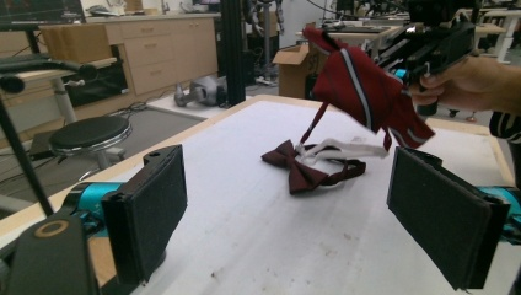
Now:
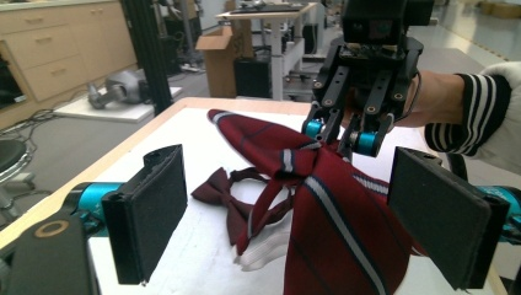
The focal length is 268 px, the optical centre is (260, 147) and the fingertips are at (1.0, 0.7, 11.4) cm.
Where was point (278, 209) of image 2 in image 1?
[333, 176]
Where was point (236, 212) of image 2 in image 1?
[298, 170]
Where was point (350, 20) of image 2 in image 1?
[414, 2]
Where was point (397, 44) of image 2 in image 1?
[451, 22]
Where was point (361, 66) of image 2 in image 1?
[419, 39]
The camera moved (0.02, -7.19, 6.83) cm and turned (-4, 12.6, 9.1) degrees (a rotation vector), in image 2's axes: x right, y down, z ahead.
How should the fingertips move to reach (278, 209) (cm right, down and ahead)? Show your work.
Same point in image 1: (333, 176)
Lens distortion: small
Without the rotation = (333, 176) rotated by (4, -12.6, -9.1) degrees = (274, 150)
Parallax in y = 150 - 209 = -59 px
Pixels from centre = 150 - 147 = 3 px
Depth = (focal length * move down - pixels from centre * move ahead) / parallax = (268 * (-7.19) - 3 * 6.83) / (-59) = (-1926.92 - 20.49) / (-59) = -1947.41 / (-59) = 33.0 cm
Right of the camera = (x - centre x) * depth / focal length = (278 - 260) * 33.0 / 268 = 2.2 cm
Down from the camera = (y - centre y) * depth / focal length = (209 - 147) * 33.0 / 268 = 7.6 cm
From the fingertips = (right, down, depth) - fingertips = (2.2, 7.6, 33.0) - (1.0, 0.7, 11.4) = (1.2, 6.9, 21.6) cm
Between the fingers? no
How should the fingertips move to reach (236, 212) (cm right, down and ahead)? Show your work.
Same point in image 1: (298, 170)
Lens distortion: small
Without the rotation = (298, 170) rotated by (4, -12.6, -9.1) degrees = (241, 150)
Parallax in y = 150 - 212 = -62 px
Pixels from centre = 150 - 147 = 3 px
Depth = (focal length * move down - pixels from centre * move ahead) / parallax = (268 * (-7.19) - 3 * 6.83) / (-62) = (-1926.92 - 20.49) / (-62) = -1947.41 / (-62) = 31.4 cm
Right of the camera = (x - centre x) * depth / focal length = (236 - 260) * 31.4 / 268 = -2.8 cm
Down from the camera = (y - centre y) * depth / focal length = (212 - 147) * 31.4 / 268 = 7.6 cm
From the fingertips = (right, down, depth) - fingertips = (-2.8, 7.6, 31.4) - (1.0, 0.7, 11.4) = (-3.8, 6.9, 20.0) cm
Between the fingers? no
